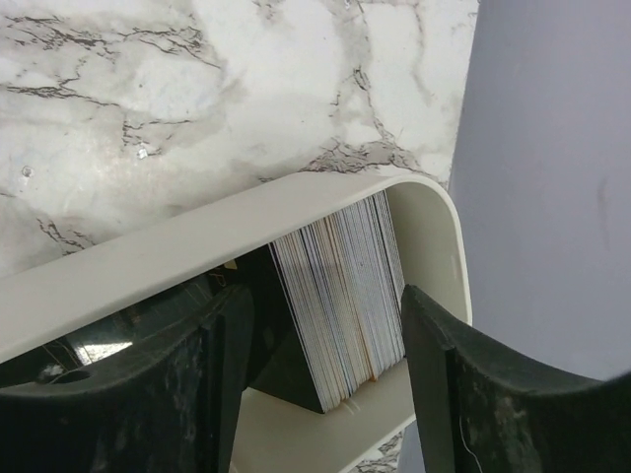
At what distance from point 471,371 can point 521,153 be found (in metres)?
0.250

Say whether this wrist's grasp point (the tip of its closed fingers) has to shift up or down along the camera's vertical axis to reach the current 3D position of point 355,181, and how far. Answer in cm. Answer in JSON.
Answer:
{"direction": "up", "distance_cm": 4.1}

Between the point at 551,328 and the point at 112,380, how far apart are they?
26.2cm

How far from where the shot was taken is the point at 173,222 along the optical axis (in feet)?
0.594

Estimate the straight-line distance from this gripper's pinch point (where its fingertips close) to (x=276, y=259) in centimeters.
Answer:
2.4

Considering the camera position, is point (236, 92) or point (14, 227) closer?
point (14, 227)

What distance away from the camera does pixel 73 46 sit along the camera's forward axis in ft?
0.531

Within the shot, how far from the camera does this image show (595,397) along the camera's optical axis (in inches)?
1.51

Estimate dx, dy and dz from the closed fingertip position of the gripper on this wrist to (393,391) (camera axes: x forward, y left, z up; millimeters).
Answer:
(39, -31, -49)

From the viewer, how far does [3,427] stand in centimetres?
4.6

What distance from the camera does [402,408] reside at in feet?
0.591

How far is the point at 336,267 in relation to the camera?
17.3 centimetres

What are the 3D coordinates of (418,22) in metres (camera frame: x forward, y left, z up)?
(0.246, -0.060, 0.125)

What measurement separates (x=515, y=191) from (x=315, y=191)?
0.577 ft

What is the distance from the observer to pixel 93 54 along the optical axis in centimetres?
16.5

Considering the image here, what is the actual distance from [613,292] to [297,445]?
190 mm

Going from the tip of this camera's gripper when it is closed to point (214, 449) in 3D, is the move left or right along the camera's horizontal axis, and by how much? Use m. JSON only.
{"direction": "left", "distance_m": 0.028}

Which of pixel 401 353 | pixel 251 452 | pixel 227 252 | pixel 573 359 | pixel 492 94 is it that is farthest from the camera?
pixel 492 94

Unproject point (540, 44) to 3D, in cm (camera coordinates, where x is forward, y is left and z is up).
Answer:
(27.3, -14.9, 12.7)

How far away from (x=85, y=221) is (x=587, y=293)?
0.859ft

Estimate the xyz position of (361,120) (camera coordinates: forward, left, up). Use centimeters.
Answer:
(23.5, -2.5, 6.4)

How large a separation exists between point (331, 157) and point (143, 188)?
0.096 m

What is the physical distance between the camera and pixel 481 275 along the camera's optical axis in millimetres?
300

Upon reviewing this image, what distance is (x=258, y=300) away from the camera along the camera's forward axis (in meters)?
0.177

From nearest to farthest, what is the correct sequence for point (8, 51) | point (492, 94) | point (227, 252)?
point (227, 252) < point (8, 51) < point (492, 94)

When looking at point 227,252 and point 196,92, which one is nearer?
point 227,252
